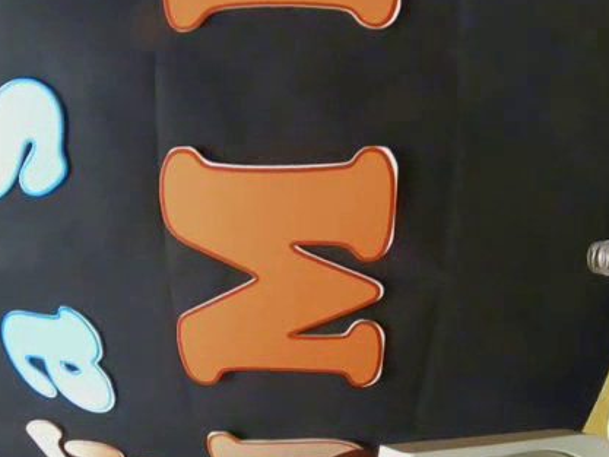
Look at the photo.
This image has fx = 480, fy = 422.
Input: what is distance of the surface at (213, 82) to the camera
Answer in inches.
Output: 21.1 inches
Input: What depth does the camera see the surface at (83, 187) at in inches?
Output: 23.1 inches
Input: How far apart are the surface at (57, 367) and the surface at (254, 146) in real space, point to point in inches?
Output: 21.3 inches
